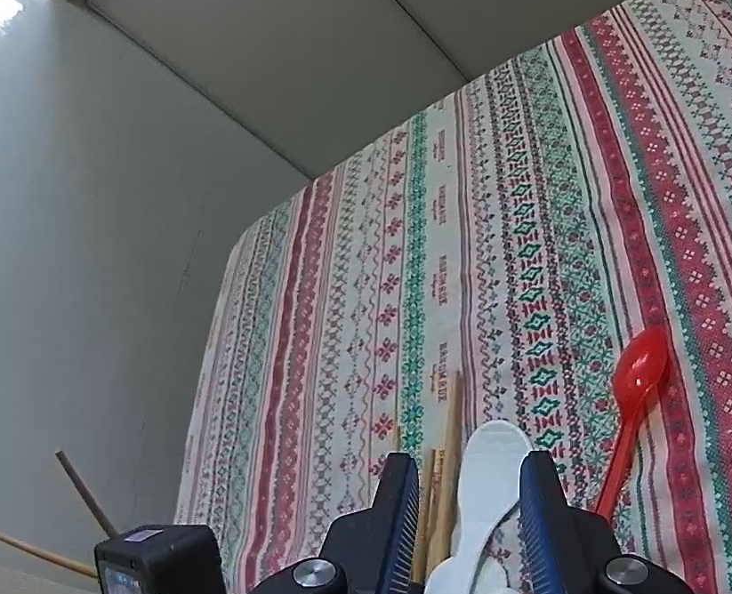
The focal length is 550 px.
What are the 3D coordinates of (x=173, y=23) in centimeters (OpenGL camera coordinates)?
(-36.5, 48.6, -86.0)

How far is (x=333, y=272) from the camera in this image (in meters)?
0.484

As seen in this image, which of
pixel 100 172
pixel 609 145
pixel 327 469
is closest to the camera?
pixel 609 145

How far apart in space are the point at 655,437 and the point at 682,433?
1.4cm

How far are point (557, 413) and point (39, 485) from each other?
613 millimetres

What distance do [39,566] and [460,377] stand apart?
0.553 metres

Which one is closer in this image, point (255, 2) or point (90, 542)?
point (90, 542)

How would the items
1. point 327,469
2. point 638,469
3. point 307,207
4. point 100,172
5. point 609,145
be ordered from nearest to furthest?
point 638,469 < point 609,145 < point 327,469 < point 307,207 < point 100,172

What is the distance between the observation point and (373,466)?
34.8 cm

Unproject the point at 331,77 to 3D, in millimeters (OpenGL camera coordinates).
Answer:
(-75, 398, -948)

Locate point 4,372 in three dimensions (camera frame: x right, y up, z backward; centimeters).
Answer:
(-46.3, -8.4, -58.0)

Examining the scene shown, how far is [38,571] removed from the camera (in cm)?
50.0

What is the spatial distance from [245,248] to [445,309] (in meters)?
0.353

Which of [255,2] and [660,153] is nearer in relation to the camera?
[660,153]

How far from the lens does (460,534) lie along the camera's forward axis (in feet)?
0.886

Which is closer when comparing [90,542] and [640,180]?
[640,180]

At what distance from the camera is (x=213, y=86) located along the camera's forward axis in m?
0.978

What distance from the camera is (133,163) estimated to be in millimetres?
834

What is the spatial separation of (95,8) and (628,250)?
39.19 inches

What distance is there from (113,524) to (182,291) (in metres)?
0.369

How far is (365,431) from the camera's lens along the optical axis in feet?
1.205

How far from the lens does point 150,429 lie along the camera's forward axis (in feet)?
2.344

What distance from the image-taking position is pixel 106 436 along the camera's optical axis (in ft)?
2.163
